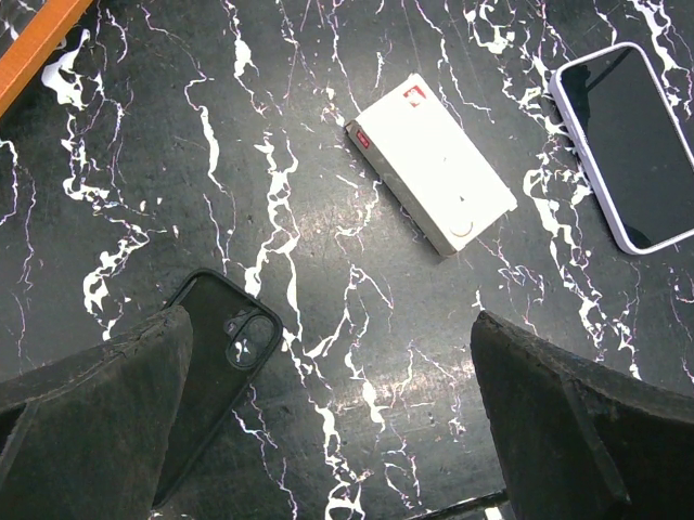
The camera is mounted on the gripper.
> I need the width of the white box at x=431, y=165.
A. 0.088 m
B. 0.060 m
B.
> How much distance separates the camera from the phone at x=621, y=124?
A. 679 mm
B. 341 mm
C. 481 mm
B.
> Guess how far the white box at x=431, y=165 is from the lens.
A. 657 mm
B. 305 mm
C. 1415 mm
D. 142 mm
B.
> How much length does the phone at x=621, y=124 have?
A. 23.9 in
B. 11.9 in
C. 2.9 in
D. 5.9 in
D.
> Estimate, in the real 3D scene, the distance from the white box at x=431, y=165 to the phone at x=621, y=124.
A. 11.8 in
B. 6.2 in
B.
